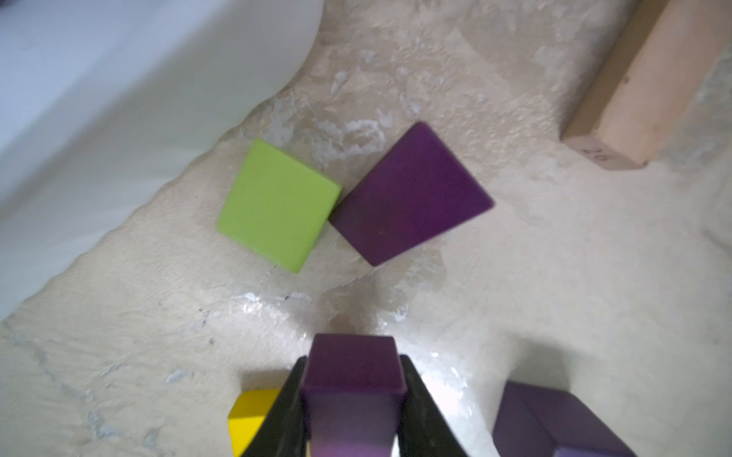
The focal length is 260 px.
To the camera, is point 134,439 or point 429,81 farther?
point 134,439

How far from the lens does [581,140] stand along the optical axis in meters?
0.094

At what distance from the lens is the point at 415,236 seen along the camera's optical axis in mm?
85

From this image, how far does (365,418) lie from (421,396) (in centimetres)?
1.7

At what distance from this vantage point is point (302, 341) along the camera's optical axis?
0.115 meters

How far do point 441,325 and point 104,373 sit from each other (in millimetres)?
157

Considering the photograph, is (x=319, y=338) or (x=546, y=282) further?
(x=546, y=282)

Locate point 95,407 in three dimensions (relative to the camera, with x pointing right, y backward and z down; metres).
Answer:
(-0.123, -0.122, 0.083)

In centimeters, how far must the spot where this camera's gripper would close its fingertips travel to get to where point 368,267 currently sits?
3.6

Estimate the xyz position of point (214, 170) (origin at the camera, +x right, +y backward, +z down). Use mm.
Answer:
(-57, -106, -20)

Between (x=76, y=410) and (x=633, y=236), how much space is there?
0.262 metres

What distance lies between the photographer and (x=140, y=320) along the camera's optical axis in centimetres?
11.5

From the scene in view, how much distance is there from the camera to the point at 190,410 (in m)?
0.121

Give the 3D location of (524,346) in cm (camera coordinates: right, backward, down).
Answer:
(7.6, -11.4, 5.2)

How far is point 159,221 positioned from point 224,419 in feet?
0.299

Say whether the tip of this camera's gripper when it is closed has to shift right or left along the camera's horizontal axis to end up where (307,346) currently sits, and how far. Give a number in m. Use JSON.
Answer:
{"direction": "left", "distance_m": 0.021}

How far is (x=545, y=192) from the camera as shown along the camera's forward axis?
0.105 metres

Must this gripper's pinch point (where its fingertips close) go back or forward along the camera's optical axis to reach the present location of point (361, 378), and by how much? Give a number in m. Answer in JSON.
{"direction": "back", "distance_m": 0.022}

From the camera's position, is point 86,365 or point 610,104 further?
point 86,365

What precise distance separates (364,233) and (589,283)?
3.96 inches

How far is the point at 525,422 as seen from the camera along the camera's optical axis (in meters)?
0.102

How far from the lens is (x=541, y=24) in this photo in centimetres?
9.7

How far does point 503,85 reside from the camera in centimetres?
10.0

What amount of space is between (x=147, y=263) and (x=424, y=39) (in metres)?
0.144

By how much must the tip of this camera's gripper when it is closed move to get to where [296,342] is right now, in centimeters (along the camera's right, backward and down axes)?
(-2.6, -2.0, 0.1)
